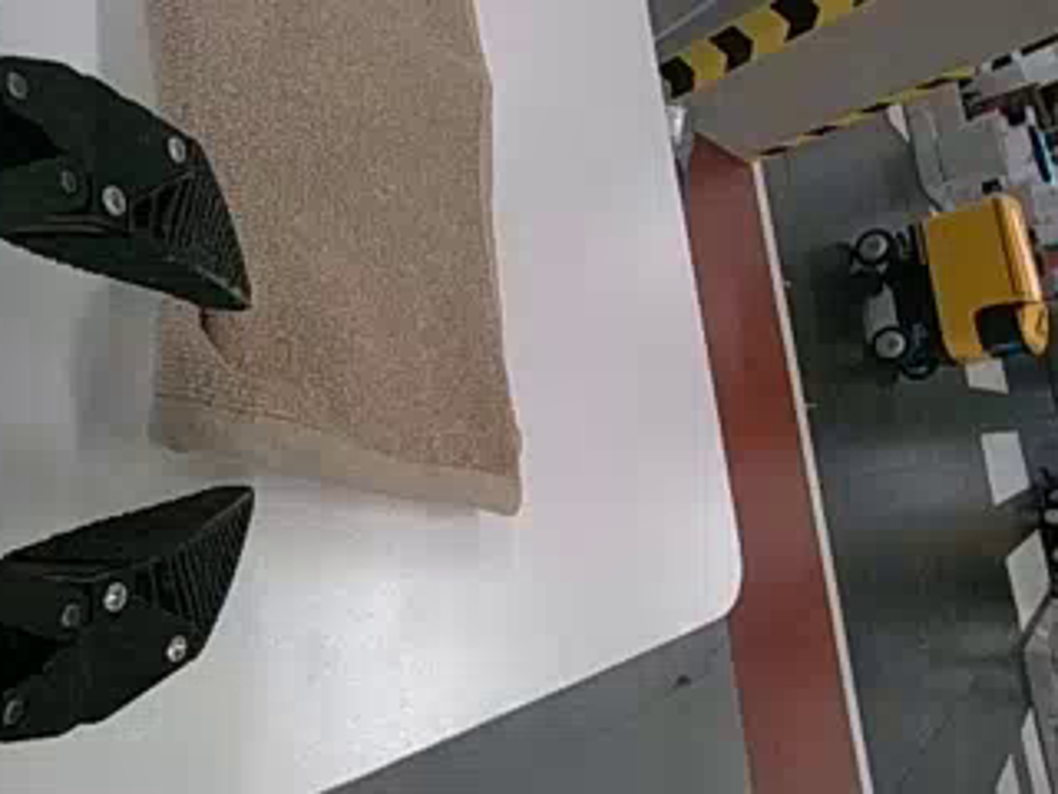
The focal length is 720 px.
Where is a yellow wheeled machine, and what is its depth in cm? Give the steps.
Pixel: (957, 309)
Edges: (936, 217), (964, 363)
Size in pixels = √((964 − 936)² + (363 − 217)²) = 149 px
Real size ≈ 73.9 cm
Distance = focal length × real size / size in pixels = 720 × 73.9 / 149 = 357.1 cm
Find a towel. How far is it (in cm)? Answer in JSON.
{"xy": [338, 385], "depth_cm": 27.0}
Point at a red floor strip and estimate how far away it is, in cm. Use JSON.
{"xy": [781, 623], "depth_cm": 241.2}
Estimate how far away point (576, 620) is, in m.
0.348
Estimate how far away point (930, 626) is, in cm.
369.5
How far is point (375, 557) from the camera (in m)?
0.273
